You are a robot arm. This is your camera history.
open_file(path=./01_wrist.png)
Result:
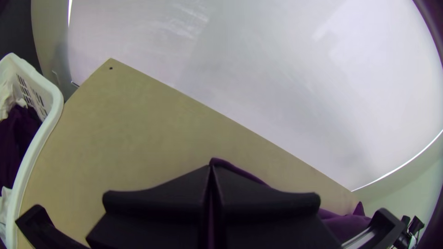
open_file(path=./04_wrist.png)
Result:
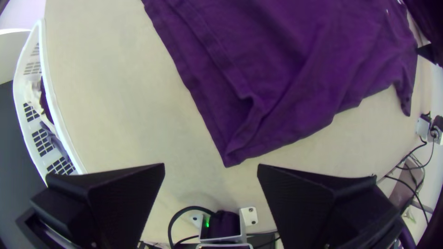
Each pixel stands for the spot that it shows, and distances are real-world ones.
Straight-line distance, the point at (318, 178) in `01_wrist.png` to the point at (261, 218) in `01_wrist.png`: 19.5 inches.
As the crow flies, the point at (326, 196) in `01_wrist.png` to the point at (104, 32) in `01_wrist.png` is 33.8 inches.
